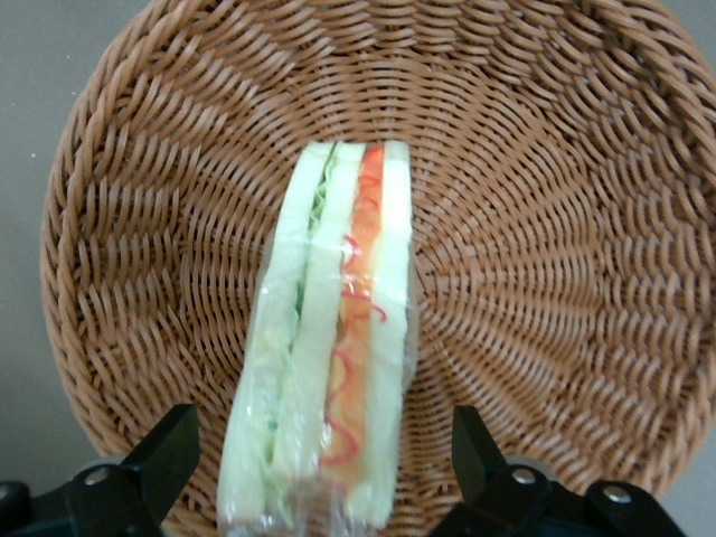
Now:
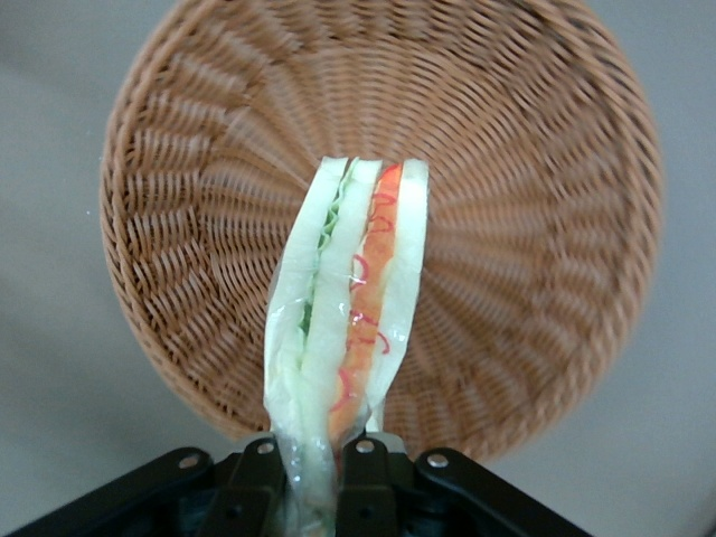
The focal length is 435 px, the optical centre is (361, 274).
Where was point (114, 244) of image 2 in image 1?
[60, 209]
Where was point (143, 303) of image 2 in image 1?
[76, 298]
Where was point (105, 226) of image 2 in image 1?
[55, 182]
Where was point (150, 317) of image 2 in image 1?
[80, 318]
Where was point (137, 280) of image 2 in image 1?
[77, 264]
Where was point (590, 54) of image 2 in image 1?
out of view
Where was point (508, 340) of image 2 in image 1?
[510, 454]
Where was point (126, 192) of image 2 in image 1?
[101, 148]
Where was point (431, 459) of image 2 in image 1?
on the gripper
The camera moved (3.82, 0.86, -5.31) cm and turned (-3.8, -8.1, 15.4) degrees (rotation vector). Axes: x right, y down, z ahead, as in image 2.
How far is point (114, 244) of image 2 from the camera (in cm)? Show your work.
Match in image 1: (60, 209)
Lens distortion: small
With the camera's turn undone = (60, 209) rotated by (3.8, 8.1, -15.4) degrees = (132, 255)
Disparity in x = 132 - 114 = 18 px
Pixels from centre = 132 - 361 = -229 px
Depth = (focal length × move right - pixels from centre × move ahead) / disparity = (435 × 3.82 - (-229) × (-5.31)) / 18 = (1661.7 - 1215.99) / 18 = 445.71 / 18 = 24.8 cm
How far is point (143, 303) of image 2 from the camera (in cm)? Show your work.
Match in image 1: (76, 298)
Lens distortion: small
With the camera's turn undone = (76, 298) rotated by (3.8, 8.1, -15.4) degrees = (169, 330)
Disparity in y = 330 - 303 = 27 px
Pixels from centre = 330 - 274 = 56 px
Depth = (focal length × move down - pixels from centre × move ahead) / disparity = (435 × 0.86 - 56 × (-5.31)) / 27 = (374.1 - (-297.36)) / 27 = 671.46 / 27 = 24.9 cm
